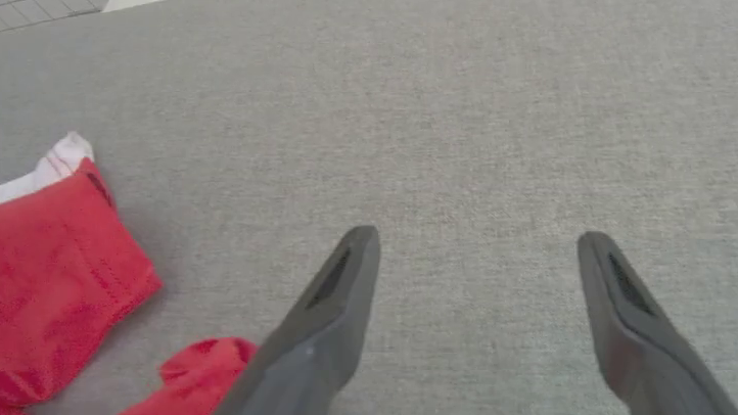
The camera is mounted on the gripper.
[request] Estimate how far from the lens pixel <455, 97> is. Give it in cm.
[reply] ~22.2 cm
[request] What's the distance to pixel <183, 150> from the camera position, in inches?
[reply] ~10.0 in
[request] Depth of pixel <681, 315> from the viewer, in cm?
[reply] ~14.4 cm
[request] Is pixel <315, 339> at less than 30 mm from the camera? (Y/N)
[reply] N
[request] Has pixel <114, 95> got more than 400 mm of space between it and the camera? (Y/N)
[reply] N
